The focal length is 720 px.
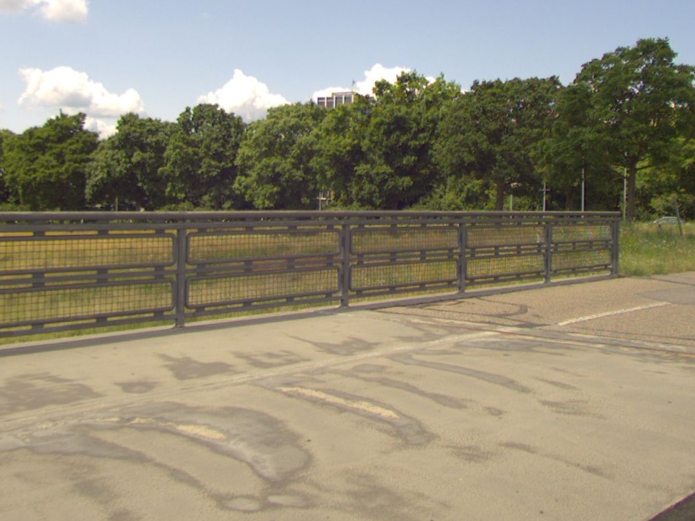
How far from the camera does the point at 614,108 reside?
122ft

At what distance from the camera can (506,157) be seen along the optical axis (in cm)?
4722

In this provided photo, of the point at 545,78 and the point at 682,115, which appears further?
the point at 545,78

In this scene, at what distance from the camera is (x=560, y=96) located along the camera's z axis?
48249mm

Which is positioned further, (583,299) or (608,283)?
(608,283)

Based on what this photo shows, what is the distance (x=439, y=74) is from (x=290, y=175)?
49.1ft

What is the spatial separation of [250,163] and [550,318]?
6138 cm

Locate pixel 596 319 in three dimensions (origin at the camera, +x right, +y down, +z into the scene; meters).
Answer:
(2.67, 0.60, 8.18)

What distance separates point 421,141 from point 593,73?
16522 millimetres

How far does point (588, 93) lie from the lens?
39096 mm

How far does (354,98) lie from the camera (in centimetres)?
5730

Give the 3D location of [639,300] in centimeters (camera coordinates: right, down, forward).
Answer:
(375, 47, 983)

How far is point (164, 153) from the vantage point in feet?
242

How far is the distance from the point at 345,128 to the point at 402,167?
18.2ft

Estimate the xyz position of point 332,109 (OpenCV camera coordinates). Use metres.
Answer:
(-1.26, -11.73, 58.01)

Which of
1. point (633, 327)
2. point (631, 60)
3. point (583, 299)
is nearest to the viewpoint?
point (633, 327)

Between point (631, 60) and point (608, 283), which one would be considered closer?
point (608, 283)

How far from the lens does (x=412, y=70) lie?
190 ft

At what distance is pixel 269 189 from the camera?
63.3 meters

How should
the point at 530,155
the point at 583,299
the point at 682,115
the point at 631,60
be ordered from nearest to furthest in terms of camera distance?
the point at 583,299 → the point at 631,60 → the point at 682,115 → the point at 530,155

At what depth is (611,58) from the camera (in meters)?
39.7

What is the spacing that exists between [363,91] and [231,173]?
70.2 ft

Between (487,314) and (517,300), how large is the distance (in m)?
1.22
